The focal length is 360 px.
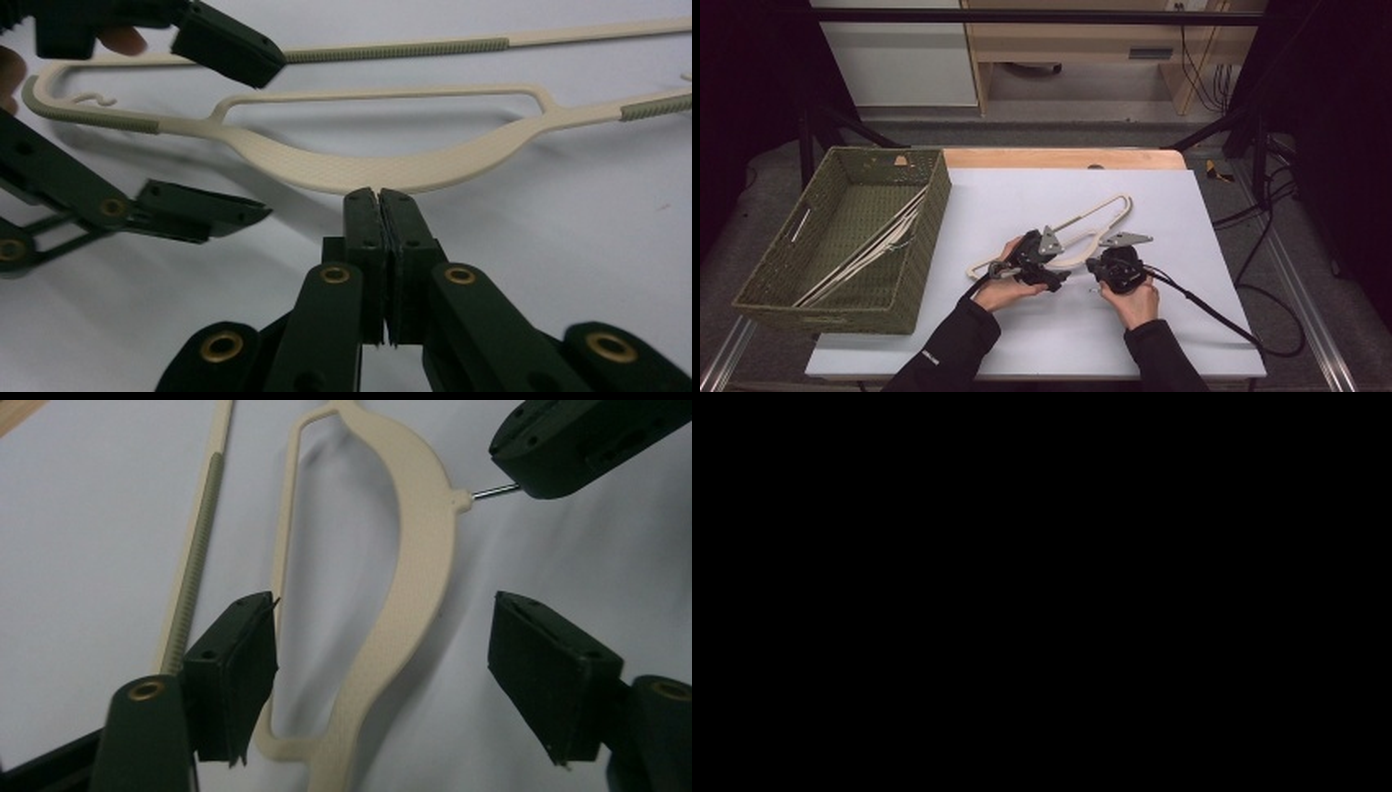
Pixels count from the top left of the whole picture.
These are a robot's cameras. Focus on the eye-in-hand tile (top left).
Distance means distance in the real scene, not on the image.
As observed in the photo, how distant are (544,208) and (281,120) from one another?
13.4cm

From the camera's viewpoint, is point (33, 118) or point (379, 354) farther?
point (33, 118)

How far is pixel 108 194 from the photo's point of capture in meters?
0.094

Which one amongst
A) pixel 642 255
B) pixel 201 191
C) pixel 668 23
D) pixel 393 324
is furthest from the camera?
pixel 668 23

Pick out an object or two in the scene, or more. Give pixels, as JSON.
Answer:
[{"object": "hanger", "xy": [368, 171]}]

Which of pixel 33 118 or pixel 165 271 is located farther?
pixel 33 118

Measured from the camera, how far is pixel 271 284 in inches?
5.85

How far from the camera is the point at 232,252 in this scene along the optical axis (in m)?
0.158

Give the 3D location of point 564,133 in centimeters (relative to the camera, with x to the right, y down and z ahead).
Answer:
(10.4, -3.0, 16.8)

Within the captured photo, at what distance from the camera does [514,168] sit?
0.532 feet

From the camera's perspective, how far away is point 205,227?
0.399 feet

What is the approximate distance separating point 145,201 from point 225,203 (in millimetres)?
24

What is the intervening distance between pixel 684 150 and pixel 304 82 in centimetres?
18.6

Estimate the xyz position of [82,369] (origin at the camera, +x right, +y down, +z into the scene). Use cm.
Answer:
(-10.5, 6.9, 14.0)

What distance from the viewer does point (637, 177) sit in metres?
0.153

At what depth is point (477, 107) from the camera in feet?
0.593

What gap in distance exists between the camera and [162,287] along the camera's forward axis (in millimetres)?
154

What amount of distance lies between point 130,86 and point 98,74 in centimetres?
2.9
